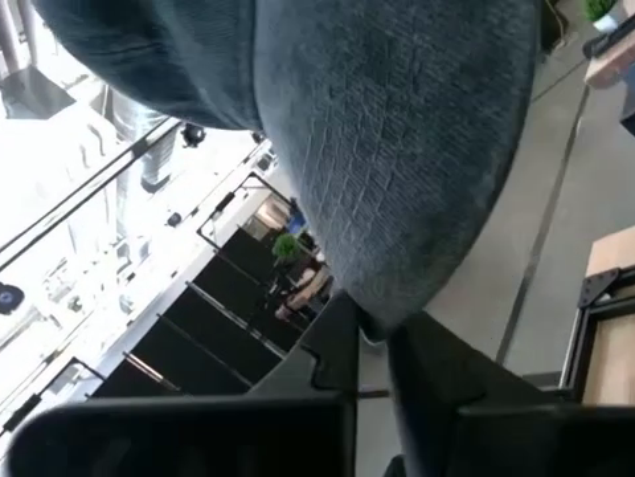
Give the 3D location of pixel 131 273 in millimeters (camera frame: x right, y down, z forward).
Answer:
(-1717, 325, 4071)

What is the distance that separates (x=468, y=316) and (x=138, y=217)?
3.094 metres

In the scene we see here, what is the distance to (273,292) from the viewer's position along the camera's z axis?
3.786 m

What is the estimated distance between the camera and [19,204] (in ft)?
10.832

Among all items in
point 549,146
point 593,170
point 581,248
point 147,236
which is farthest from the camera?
point 147,236

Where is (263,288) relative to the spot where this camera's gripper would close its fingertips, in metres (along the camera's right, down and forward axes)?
(-0.497, 0.428, 3.806)

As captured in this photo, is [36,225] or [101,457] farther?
[36,225]

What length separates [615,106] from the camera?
2.933 meters

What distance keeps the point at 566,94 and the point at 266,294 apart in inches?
130.47

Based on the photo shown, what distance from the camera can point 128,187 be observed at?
4.104 m

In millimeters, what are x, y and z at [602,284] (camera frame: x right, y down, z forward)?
(438, 70, 625)

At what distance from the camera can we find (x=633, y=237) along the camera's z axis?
662 mm

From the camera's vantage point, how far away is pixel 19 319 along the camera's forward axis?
3.722m

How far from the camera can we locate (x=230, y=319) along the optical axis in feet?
12.487

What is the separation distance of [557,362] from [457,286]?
1379mm

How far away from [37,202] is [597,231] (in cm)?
387.2

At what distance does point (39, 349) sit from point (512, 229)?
400.7 cm

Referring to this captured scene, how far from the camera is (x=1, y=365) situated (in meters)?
3.673

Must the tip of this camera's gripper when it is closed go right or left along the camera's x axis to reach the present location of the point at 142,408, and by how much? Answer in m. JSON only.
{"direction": "left", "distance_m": 0.032}

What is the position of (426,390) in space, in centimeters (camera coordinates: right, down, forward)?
(1.8, 2.5, 6.9)

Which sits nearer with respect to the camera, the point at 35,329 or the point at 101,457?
the point at 101,457

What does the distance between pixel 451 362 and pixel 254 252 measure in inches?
155.59

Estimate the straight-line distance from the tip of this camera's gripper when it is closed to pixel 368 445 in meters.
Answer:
2.899

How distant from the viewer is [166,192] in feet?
13.797

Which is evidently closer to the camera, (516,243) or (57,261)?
(516,243)

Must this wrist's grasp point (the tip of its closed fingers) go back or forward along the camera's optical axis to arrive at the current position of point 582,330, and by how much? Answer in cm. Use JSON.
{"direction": "forward", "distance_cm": 49.7}

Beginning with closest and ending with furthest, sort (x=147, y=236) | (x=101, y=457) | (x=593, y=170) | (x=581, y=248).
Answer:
(x=101, y=457) → (x=581, y=248) → (x=593, y=170) → (x=147, y=236)
